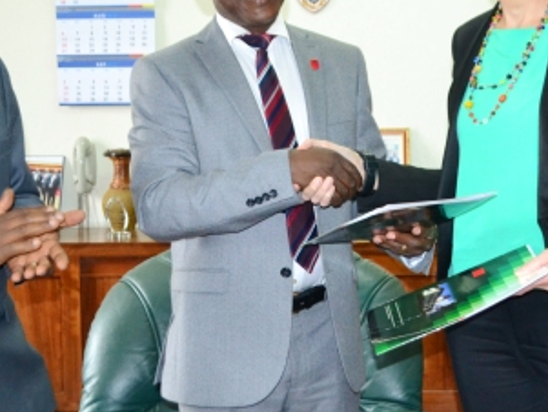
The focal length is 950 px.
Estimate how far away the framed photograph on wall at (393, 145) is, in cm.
414.1
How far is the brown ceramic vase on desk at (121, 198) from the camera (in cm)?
387.5
